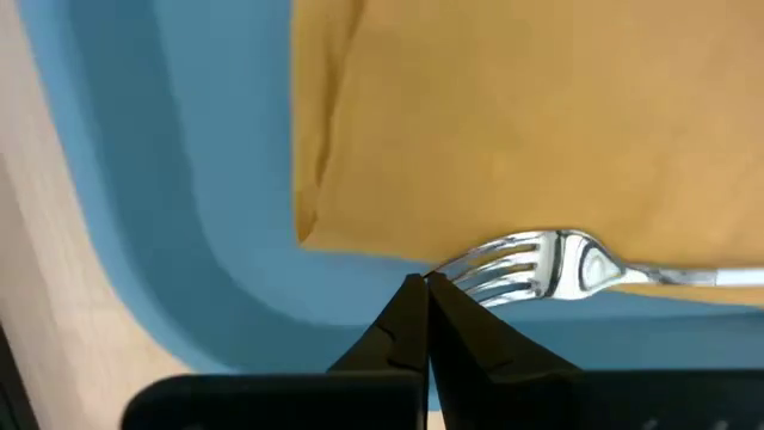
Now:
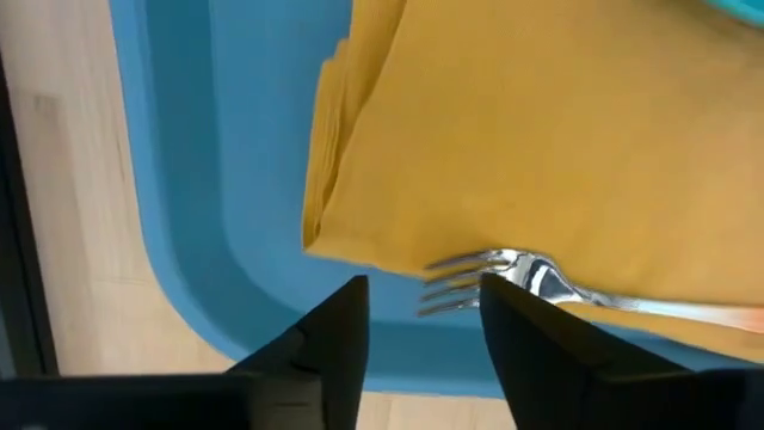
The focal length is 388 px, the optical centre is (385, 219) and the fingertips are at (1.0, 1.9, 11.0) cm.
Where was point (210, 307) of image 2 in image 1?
[191, 328]
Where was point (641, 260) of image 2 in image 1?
[729, 221]
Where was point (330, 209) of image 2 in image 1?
[325, 194]
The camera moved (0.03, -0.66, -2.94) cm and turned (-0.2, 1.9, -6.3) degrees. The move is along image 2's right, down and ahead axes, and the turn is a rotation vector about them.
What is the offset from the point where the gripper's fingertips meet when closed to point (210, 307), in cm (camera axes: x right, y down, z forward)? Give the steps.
In image 1: (191, 328)
Lens distortion: small
With the camera's turn undone = (191, 328) rotated by (0.2, -1.9, 6.3) degrees = (164, 305)
Disparity in x = 164 - 210 = -46 px
Pixels from centre = 164 - 385 = -221 px
Depth = (focal length * move right - pixels from centre * move ahead) / disparity = (388 * 0.03 - (-221) * (-2.94)) / (-46) = (11.64 - 649.74) / (-46) = -638.1 / (-46) = 13.9 cm
Right of the camera = (x - centre x) * depth / focal length = (210 - 385) * 13.9 / 388 = -6.3 cm
Down from the camera = (y - centre y) * depth / focal length = (307 - 219) * 13.9 / 388 = 3.2 cm
From the fingertips = (right, down, depth) - fingertips = (-6.3, 3.2, 13.9) - (1.0, 1.9, 11.0) = (-7.3, 1.3, 2.9) cm
Would the fingertips close on that exact spot? no
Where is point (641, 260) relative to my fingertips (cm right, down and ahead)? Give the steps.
In image 1: (729, 221)
Lens distortion: small
With the camera's turn undone = (729, 221) rotated by (0.2, -1.9, 6.3) degrees = (704, 256)
Disparity in x = 704 - 641 = 63 px
Pixels from centre = 704 - 385 = 319 px
Depth = (focal length * move right - pixels from centre * move ahead) / disparity = (388 * 0.03 - 319 * (-2.94)) / 63 = (11.64 - (-937.86)) / 63 = 949.5 / 63 = 15.1 cm
Right of the camera = (x - centre x) * depth / focal length = (641 - 385) * 15.1 / 388 = 10.0 cm
Down from the camera = (y - centre y) * depth / focal length = (260 - 219) * 15.1 / 388 = 1.6 cm
From the fingertips = (right, down, depth) - fingertips = (10.0, 1.6, 15.1) - (1.0, 1.9, 11.0) = (9.0, -0.3, 4.1) cm
Would the fingertips close on that exact spot? no
